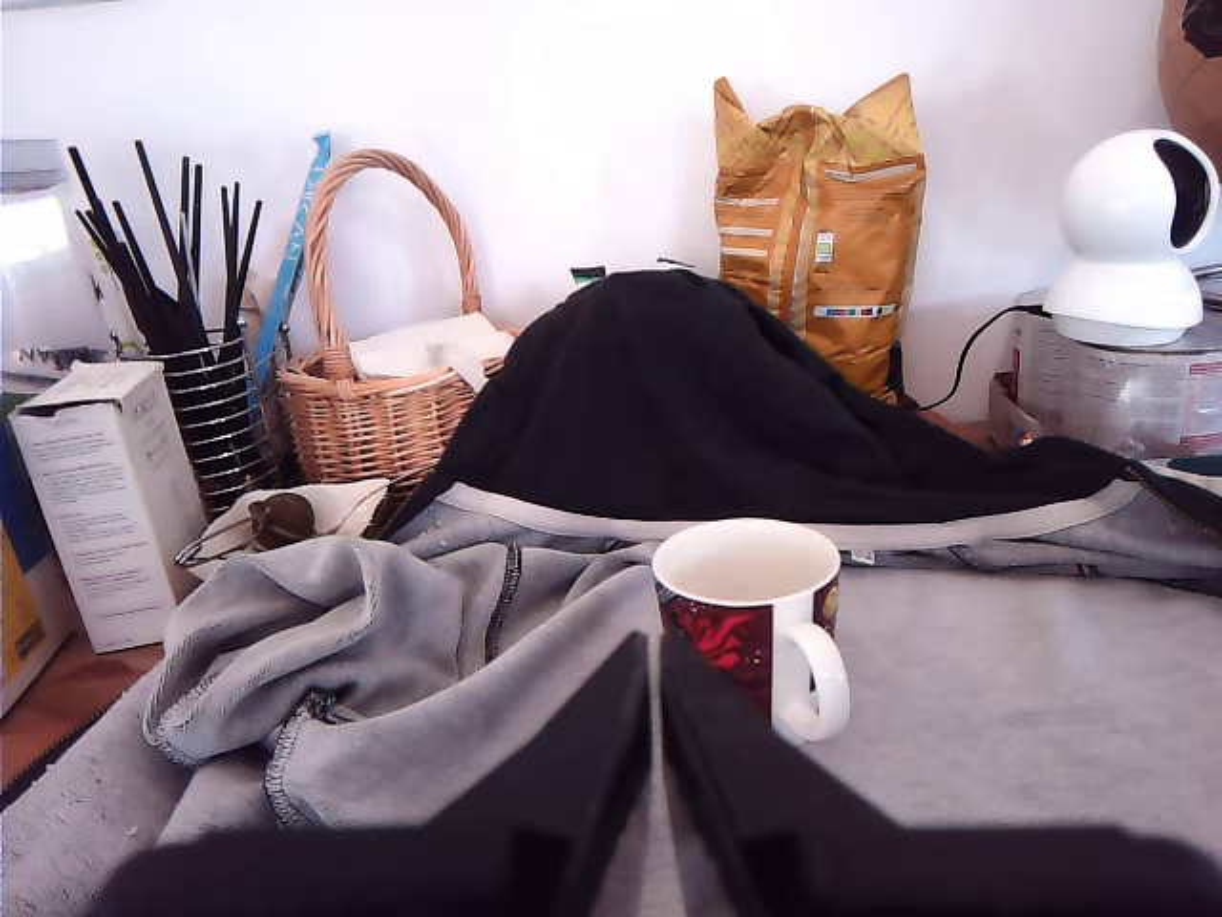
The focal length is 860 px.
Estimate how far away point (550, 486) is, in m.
0.54
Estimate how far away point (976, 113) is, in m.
0.66
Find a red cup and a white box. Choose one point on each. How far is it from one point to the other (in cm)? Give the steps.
Red cup: pixel (747, 623), depth ≈ 36.1 cm
White box: pixel (109, 495), depth ≈ 48.9 cm
Difference in the image plane ≈ 34.3 cm
Depth difference = 48.9 - 36.1 = 12.8 cm
Distance = √(difference in the image plane² + depth difference²) = √(34.3² + 12.8²) = 36.6 cm
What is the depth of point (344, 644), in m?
0.40
